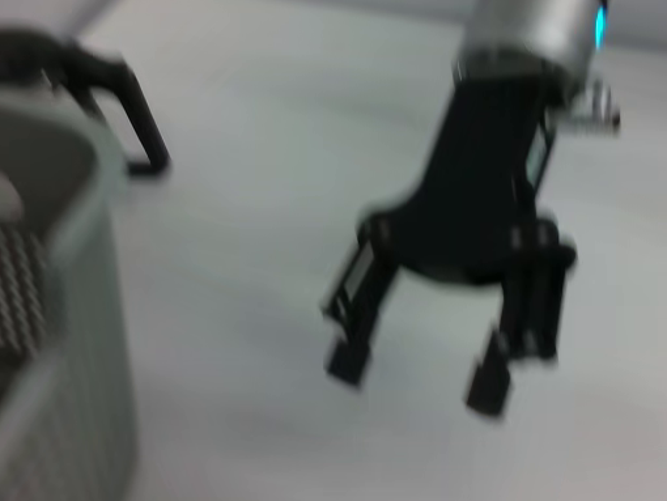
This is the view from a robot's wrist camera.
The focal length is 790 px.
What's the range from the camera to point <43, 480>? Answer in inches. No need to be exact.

11in

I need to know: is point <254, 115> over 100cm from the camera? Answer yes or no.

No

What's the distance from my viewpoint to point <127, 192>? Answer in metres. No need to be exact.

0.53m

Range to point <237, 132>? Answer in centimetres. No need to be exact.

59cm

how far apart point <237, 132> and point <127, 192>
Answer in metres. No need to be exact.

0.10m

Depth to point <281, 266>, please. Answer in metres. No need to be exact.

0.49m

